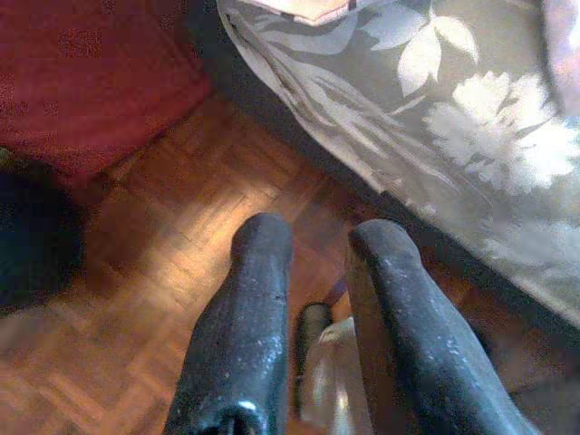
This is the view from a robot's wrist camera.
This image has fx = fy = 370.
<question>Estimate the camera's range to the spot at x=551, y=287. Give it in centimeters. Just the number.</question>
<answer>39.6</answer>
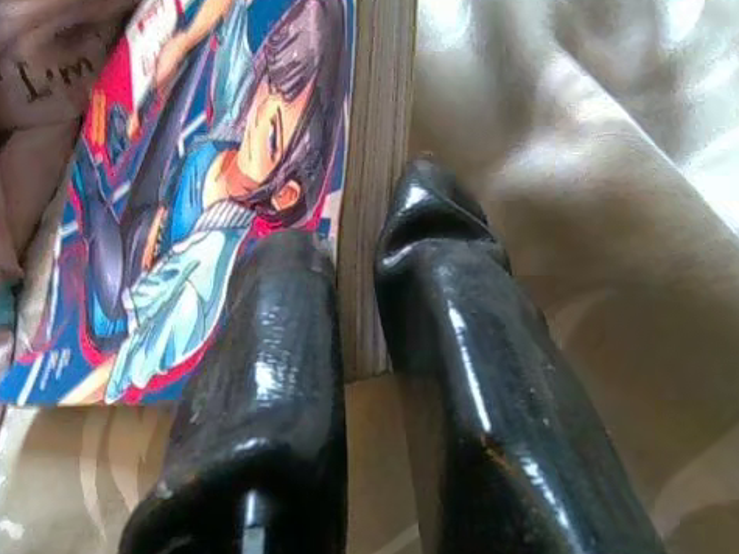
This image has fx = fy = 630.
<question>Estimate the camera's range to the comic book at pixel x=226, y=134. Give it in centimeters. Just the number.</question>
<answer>15.2</answer>
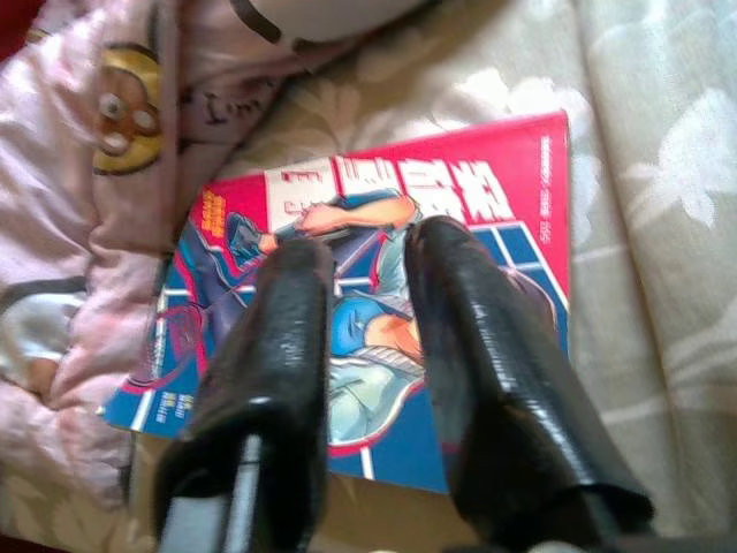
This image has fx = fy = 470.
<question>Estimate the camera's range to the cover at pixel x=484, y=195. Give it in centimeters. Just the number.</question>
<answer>19.2</answer>
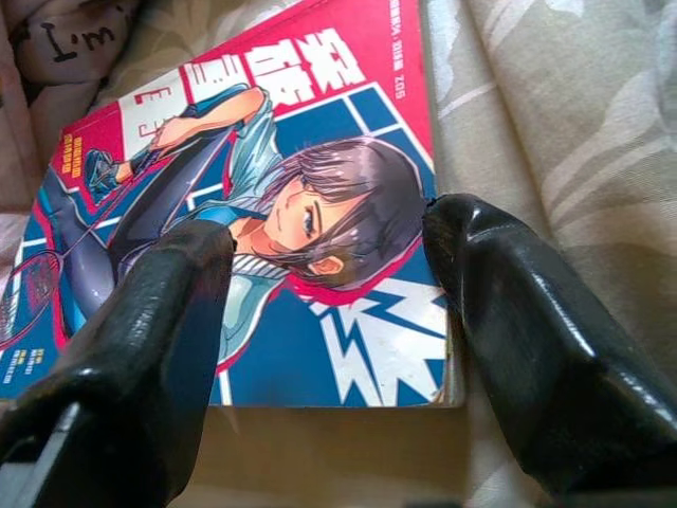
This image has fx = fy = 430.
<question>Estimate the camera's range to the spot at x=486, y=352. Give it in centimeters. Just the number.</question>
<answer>8.6</answer>
